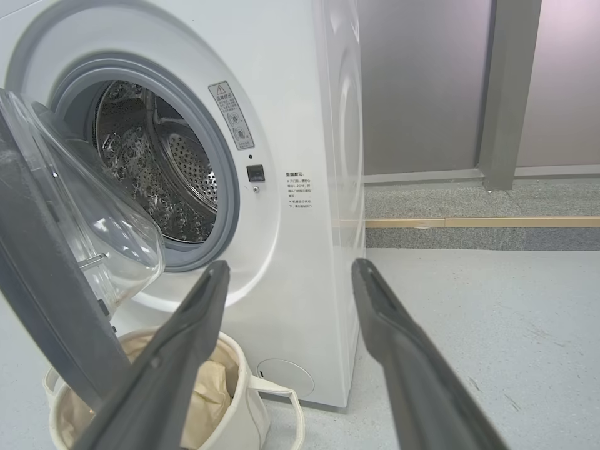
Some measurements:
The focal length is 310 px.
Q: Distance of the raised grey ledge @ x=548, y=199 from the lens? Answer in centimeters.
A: About 105.5 cm.
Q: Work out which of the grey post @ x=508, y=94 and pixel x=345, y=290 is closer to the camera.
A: Pixel x=345, y=290.
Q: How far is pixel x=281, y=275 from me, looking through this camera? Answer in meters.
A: About 0.458 m.
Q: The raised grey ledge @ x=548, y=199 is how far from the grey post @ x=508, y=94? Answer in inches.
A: About 15.0 in.
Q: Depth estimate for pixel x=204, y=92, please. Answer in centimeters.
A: About 38.0 cm.
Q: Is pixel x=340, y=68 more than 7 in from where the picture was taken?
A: Yes.
